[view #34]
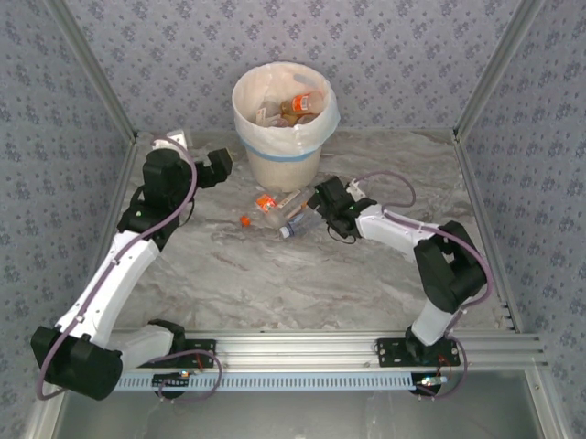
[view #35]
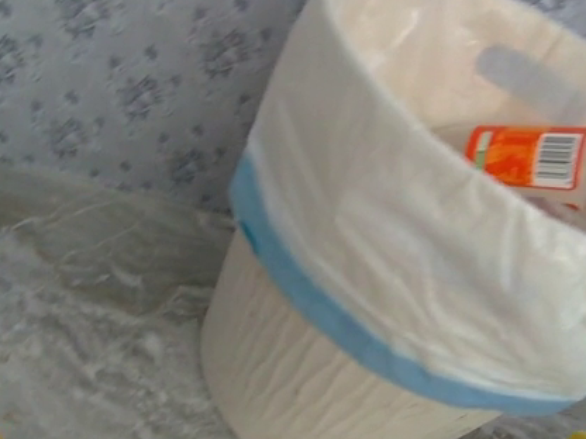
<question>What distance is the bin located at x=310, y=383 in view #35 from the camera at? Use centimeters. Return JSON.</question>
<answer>{"value_cm": 32.7}</answer>
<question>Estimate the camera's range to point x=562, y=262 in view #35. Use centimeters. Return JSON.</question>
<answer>{"value_cm": 20.5}</answer>
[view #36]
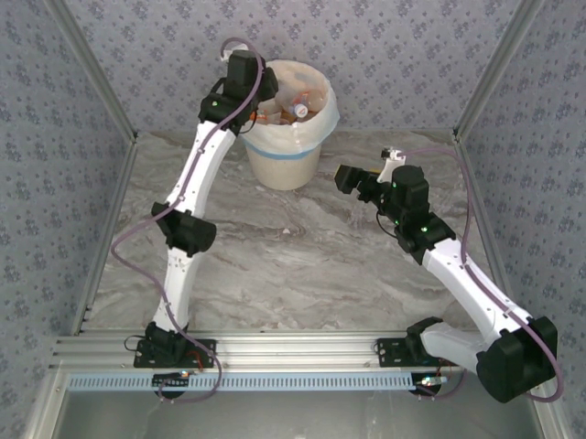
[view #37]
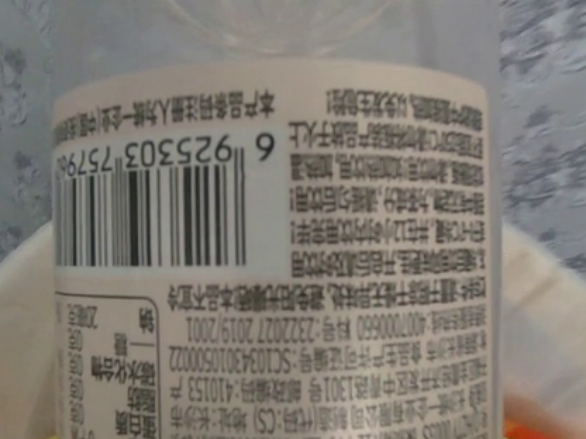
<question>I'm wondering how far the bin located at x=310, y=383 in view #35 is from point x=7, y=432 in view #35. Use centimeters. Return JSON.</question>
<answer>{"value_cm": 20.9}</answer>
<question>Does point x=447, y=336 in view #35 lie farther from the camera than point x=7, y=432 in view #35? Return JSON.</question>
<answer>{"value": false}</answer>
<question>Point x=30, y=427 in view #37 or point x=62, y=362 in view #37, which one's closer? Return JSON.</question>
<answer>{"value": "point x=62, y=362 in view #37"}</answer>
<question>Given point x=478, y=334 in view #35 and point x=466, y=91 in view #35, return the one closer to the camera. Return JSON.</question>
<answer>{"value": "point x=478, y=334 in view #35"}</answer>
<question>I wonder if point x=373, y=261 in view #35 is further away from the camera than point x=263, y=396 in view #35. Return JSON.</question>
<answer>{"value": false}</answer>
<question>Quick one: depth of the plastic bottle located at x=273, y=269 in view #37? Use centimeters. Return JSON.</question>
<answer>{"value_cm": 5.3}</answer>
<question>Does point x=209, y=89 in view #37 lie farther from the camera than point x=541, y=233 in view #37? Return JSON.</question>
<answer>{"value": false}</answer>
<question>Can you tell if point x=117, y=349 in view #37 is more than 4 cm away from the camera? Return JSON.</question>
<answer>{"value": true}</answer>
